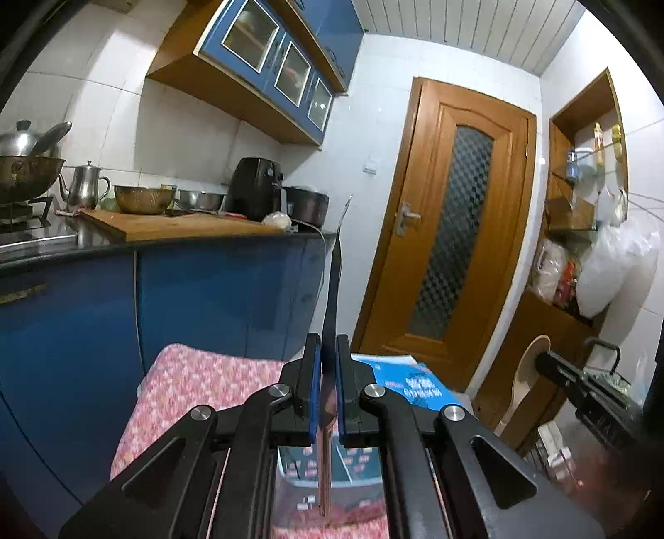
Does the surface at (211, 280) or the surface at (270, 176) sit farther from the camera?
surface at (270, 176)
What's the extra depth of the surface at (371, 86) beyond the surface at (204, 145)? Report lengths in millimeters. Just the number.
349
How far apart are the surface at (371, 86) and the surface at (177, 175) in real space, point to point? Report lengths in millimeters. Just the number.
1303
